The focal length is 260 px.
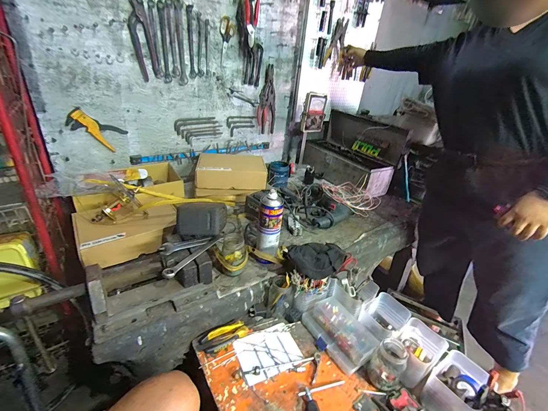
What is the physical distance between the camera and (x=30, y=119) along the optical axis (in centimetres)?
78.1

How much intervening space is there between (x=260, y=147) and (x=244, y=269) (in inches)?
29.80

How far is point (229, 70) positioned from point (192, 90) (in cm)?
17.8

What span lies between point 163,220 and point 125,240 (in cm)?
11.7

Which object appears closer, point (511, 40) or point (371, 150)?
point (511, 40)

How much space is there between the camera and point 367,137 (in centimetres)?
138.9

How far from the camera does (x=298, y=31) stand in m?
1.188

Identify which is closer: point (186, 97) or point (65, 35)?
point (65, 35)

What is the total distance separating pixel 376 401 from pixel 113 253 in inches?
28.03

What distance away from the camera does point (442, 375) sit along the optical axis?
1.889 ft

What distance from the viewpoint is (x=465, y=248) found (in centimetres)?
89.4

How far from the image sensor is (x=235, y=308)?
2.210 feet

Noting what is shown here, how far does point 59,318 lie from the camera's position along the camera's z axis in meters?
1.036

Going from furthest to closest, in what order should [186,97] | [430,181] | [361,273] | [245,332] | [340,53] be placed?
[340,53]
[186,97]
[430,181]
[361,273]
[245,332]

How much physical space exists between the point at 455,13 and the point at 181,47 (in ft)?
5.996

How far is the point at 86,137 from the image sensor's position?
35.62 inches

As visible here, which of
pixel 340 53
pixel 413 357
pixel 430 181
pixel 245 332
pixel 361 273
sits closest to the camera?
pixel 413 357

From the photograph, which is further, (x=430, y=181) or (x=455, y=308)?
(x=455, y=308)

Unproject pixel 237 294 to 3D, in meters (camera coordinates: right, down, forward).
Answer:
(-0.092, 0.227, 0.674)

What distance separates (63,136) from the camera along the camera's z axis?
2.840 feet

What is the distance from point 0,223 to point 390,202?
138.3cm

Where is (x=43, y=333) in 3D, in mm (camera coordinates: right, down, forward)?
(-891, 494, 1018)

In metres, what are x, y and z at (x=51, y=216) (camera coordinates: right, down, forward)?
(-0.806, 0.041, 0.952)
